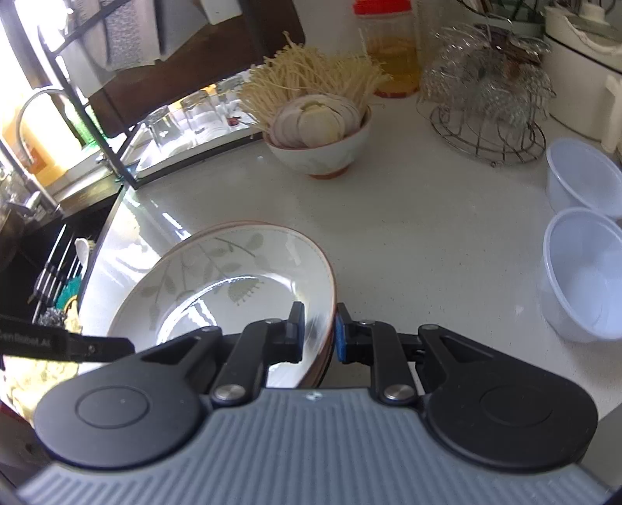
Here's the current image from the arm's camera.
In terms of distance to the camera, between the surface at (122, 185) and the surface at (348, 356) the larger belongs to the surface at (122, 185).
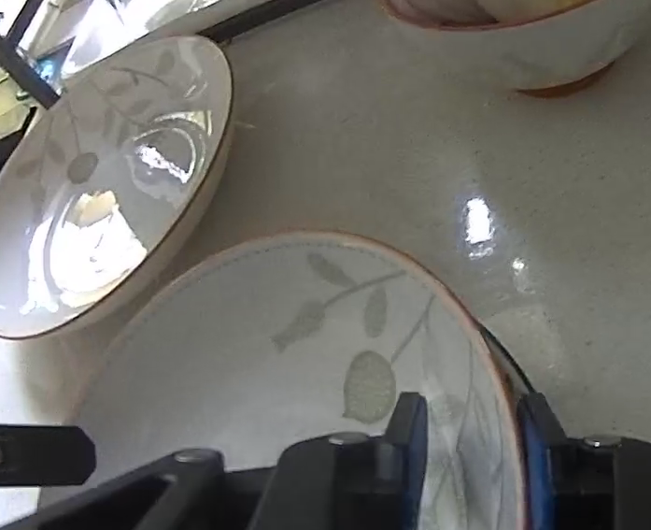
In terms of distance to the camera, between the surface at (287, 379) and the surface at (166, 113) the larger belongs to the surface at (166, 113).
